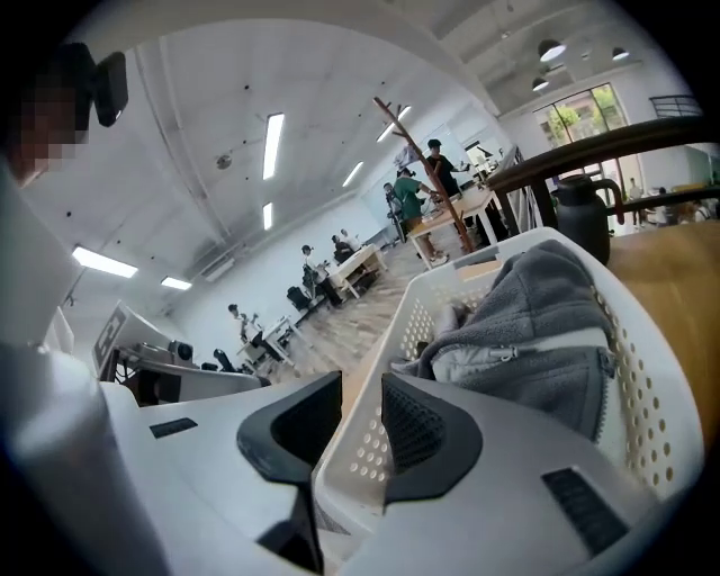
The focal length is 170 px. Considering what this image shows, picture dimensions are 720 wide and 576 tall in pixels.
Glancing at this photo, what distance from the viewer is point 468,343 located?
128mm

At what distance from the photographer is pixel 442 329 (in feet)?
0.72

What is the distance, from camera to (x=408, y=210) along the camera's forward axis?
229.2 centimetres

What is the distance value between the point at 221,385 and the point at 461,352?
189mm

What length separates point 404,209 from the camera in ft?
7.57

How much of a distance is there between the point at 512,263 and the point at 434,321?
170 mm

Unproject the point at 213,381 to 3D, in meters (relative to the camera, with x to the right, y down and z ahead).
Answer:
(-0.101, 0.062, 0.085)

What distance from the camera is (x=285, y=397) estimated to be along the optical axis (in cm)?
6.3

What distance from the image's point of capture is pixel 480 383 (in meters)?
0.11

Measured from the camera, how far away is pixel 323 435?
7.6cm

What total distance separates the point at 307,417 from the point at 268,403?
2.1cm

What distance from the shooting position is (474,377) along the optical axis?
0.374ft

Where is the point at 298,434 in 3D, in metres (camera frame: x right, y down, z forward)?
(-0.028, 0.066, 0.061)

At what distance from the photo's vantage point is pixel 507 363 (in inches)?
3.86

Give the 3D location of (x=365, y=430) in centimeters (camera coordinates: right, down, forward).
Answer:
(0.4, 14.4, 14.5)
